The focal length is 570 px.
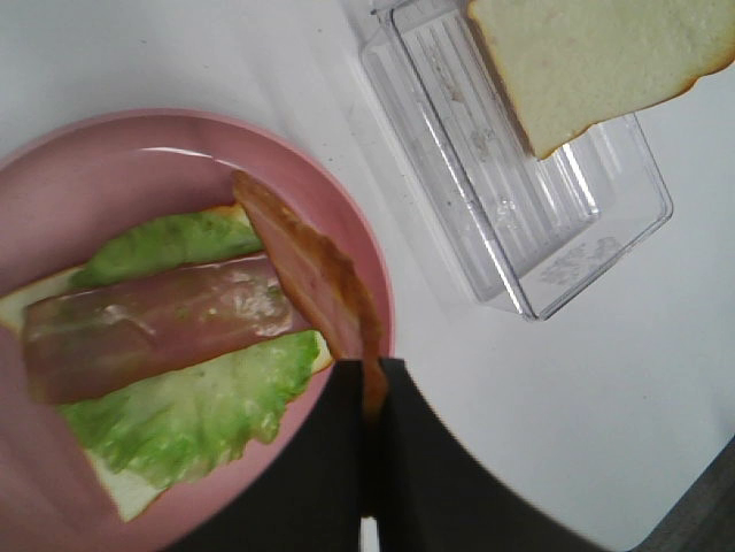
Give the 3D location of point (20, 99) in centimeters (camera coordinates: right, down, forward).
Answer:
(-15.6, -6.8, 25.9)

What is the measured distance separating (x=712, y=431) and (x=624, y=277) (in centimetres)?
15.2

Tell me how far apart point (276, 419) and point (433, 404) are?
11.1 centimetres

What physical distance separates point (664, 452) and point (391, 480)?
421 millimetres

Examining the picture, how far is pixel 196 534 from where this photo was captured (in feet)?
0.205

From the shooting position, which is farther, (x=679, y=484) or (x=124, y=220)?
(x=679, y=484)

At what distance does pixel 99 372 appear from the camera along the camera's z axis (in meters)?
0.231

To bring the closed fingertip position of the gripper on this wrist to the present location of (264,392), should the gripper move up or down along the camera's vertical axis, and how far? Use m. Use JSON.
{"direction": "down", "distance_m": 0.035}

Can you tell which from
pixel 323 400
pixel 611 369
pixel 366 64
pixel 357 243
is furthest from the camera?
pixel 611 369

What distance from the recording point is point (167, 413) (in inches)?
9.67

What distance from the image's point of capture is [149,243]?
9.80 inches

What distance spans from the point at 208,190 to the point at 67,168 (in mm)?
62

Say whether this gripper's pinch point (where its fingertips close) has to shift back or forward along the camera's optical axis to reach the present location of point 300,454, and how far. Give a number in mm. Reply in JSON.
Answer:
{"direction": "back", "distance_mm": 39}

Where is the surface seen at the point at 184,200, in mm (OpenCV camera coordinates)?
(-89, -25, 280)

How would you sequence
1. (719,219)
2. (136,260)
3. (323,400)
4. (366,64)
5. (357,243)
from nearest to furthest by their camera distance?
(323,400) → (136,260) → (357,243) → (366,64) → (719,219)

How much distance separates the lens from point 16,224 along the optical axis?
0.249 meters

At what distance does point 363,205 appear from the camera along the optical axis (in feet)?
1.074

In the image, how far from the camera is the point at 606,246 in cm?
35.7

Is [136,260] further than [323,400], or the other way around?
[136,260]

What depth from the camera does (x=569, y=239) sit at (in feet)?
1.278

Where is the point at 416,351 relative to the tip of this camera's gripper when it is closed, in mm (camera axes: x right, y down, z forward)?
(30, 28, 217)

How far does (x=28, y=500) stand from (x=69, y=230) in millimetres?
116

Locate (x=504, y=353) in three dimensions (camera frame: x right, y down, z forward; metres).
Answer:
(0.089, 0.066, 0.365)

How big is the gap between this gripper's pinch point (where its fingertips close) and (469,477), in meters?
0.048

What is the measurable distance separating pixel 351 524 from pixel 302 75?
285 millimetres

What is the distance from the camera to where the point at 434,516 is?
0.214 ft

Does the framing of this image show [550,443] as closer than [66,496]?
No
